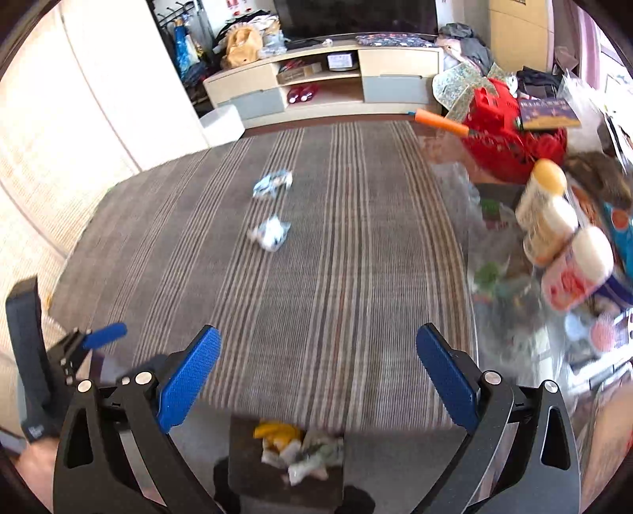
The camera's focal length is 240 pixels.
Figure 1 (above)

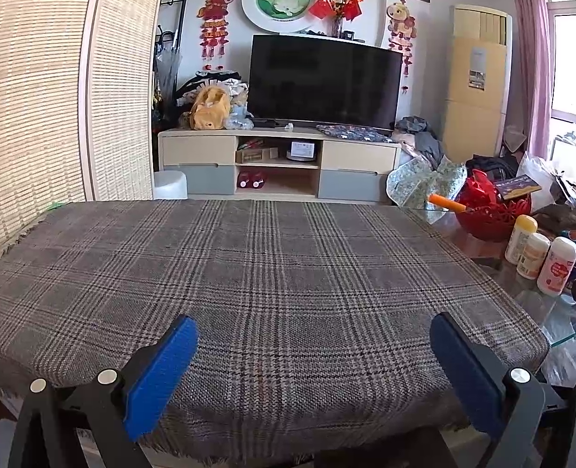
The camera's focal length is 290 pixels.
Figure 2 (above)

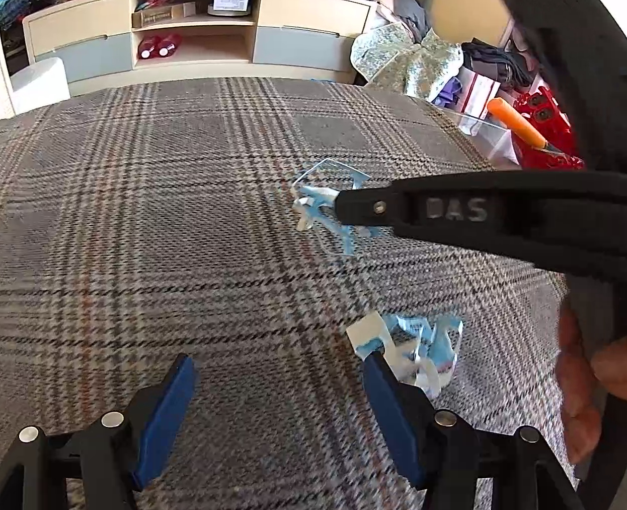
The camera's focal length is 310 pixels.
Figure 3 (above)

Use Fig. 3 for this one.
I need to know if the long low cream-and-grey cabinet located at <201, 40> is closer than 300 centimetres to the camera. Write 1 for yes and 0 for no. 1
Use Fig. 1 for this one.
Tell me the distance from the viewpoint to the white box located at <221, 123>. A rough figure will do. In camera coordinates, the white box located at <221, 123> has a depth of 117 centimetres.
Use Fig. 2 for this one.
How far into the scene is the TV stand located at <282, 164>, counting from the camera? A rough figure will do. The TV stand located at <282, 164> appears at a camera distance of 170 centimetres.
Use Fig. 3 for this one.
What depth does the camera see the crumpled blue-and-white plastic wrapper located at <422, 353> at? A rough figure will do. The distance between the camera and the crumpled blue-and-white plastic wrapper located at <422, 353> comes out to 12 centimetres.
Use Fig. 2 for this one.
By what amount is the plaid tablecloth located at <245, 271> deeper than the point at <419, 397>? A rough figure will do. The extra depth of the plaid tablecloth located at <245, 271> over the point at <419, 397> is 19 centimetres.
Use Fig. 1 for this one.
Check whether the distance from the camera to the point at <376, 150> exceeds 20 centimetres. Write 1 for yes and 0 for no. 1
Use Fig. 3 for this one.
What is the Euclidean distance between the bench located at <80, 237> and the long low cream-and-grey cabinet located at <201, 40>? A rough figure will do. Going straight from the bench located at <80, 237> to the long low cream-and-grey cabinet located at <201, 40> covers 156 centimetres.
